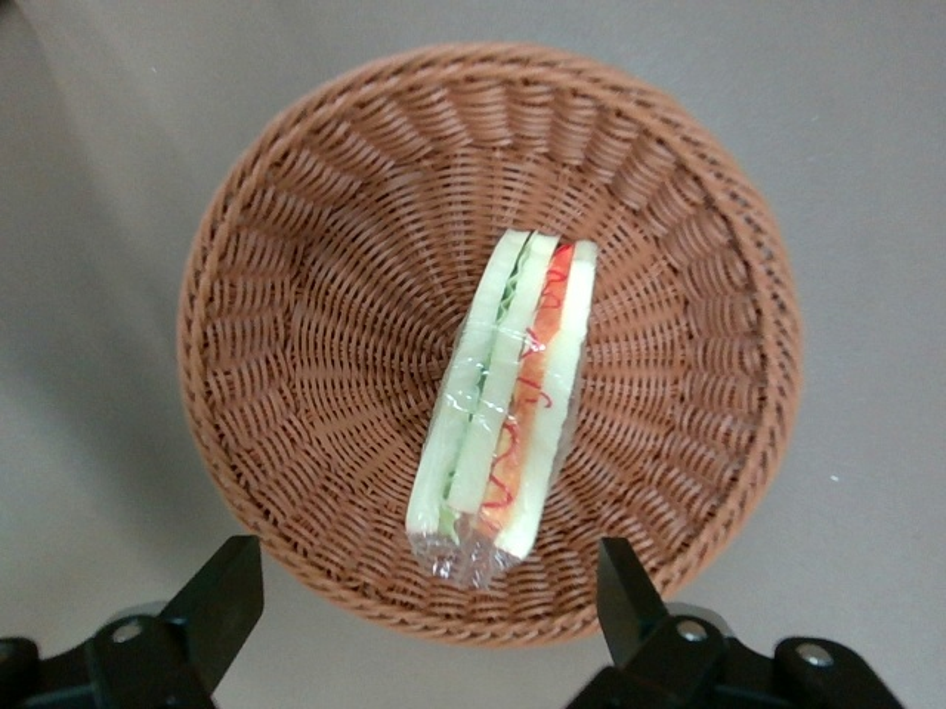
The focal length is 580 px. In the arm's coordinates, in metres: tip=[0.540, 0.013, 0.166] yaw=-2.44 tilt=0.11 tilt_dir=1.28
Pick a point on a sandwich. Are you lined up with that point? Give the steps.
Sandwich: pixel (506, 402)
Going straight down, the gripper lands at: (454, 474)
Offset right in the image ≈ 0.018 m
Offset up in the image ≈ 0.021 m
Image right, in the arm's axes = (cos(yaw), sin(yaw)) = (cos(-2.44), sin(-2.44)) = (-0.764, -0.645)
Image up, in the arm's axes = (-sin(yaw), cos(yaw)) = (0.645, -0.764)
Move = offset right × image right + offset up × image up = 0.018 × (-0.764, -0.645) + 0.021 × (0.645, -0.764) = (0.000, -0.028) m
New position = tip + move = (0.540, 0.013) + (0.000, -0.028) = (0.540, -0.015) m
Length of the move = √(0.000² + (-0.028)²) = 0.028 m
Lined up (within 0.02 m)? 0.028 ≥ 0.02, so no
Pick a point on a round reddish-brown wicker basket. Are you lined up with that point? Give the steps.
Round reddish-brown wicker basket: pixel (294, 309)
Going straight down, the gripper lands at: (454, 474)
Offset right in the image ≈ -0.101 m
Offset up in the image ≈ 0.048 m
Image right, in the arm's axes = (cos(yaw), sin(yaw)) = (cos(-2.44), sin(-2.44)) = (-0.764, -0.645)
Image up, in the arm's axes = (-sin(yaw), cos(yaw)) = (0.645, -0.764)
Move = offset right × image right + offset up × image up = -0.101 × (-0.764, -0.645) + 0.048 × (0.645, -0.764) = (0.108, 0.028) m
New position = tip + move = (0.540, 0.013) + (0.108, 0.028) = (0.648, 0.041) m
Length of the move = √(0.108² + 0.028²) = 0.112 m
Lined up (within 0.02 m)? 0.112 ≥ 0.02, so no
